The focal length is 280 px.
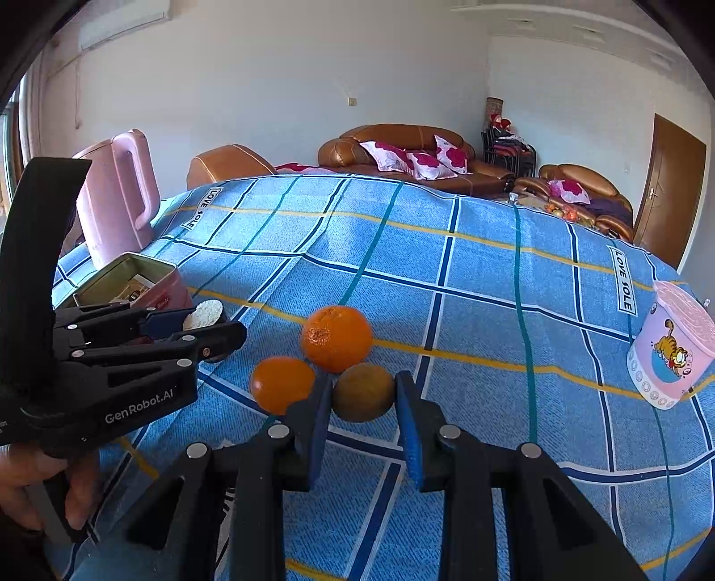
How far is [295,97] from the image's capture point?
183.4 cm

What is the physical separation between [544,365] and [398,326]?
0.119 metres

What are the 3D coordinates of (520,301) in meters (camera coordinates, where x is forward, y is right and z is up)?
(0.230, 0.152, 0.007)

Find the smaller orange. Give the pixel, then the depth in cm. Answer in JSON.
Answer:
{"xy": [281, 384], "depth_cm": 14.3}

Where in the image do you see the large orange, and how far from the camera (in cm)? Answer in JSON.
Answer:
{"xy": [338, 338], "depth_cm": 16.3}

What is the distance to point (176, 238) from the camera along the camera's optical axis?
0.346 m

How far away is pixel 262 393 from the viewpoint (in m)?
0.143

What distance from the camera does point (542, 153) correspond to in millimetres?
2752

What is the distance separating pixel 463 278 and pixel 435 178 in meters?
2.255

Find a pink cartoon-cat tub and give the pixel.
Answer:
(670, 352)

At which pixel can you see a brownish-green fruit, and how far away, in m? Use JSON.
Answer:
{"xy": [363, 392], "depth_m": 0.107}

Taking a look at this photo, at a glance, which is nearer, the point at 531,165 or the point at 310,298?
the point at 310,298

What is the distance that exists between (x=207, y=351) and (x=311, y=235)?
0.209 metres

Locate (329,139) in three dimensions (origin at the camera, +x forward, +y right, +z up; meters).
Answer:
(2.247, -0.302, 1.599)

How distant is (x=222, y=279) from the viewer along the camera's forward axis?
26.6cm

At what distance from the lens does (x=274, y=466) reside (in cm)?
6.1

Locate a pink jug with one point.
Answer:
[119, 196]

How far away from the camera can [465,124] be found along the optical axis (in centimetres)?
298.8

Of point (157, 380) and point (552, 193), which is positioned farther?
point (552, 193)

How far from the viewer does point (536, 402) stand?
0.145m

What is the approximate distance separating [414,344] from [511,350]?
0.248ft

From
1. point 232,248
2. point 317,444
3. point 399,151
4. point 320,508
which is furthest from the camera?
point 399,151
